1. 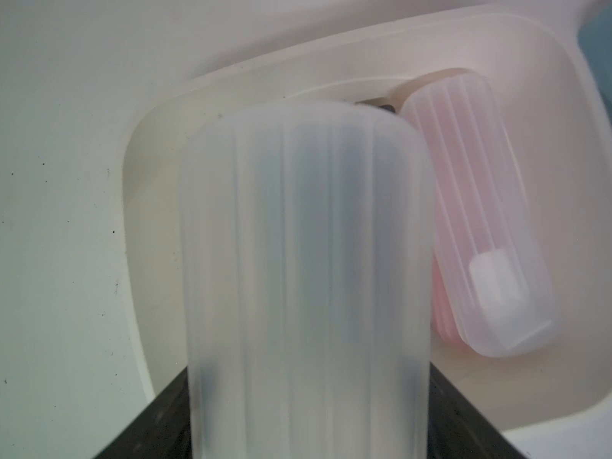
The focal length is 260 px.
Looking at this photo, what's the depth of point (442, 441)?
0.07 meters
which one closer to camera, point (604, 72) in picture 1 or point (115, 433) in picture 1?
point (604, 72) in picture 1
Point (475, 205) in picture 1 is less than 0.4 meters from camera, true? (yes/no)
yes
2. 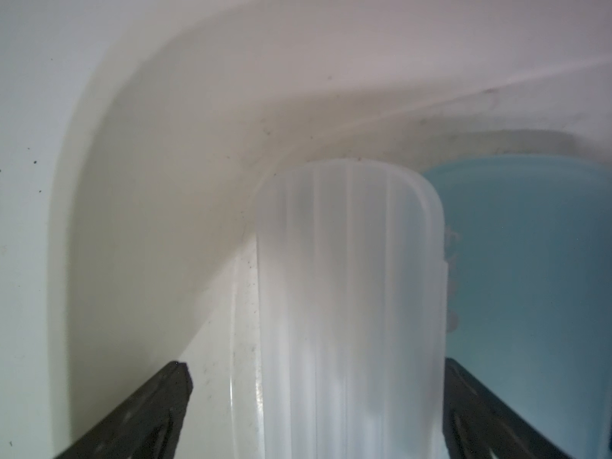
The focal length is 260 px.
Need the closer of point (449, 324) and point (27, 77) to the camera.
point (449, 324)
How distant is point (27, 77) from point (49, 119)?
0.03 meters
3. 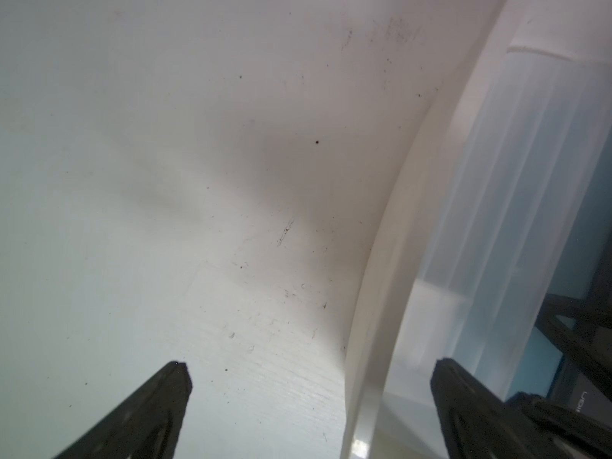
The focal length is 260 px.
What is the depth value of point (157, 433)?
0.08 meters
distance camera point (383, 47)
0.16 meters
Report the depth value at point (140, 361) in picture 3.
0.16 meters
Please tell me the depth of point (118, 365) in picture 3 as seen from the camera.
0.16 meters
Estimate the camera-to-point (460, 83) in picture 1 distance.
0.21 meters
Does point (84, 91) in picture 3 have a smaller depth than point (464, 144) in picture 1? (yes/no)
yes
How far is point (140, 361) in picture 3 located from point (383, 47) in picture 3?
0.23 meters
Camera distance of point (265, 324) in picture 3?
0.16 meters
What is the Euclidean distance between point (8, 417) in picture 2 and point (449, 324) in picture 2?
0.36 meters
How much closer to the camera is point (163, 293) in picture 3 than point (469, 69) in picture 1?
0.05 meters
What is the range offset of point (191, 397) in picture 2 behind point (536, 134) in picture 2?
0.07 meters
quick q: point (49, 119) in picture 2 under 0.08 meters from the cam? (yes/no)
no
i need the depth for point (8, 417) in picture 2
0.23 meters
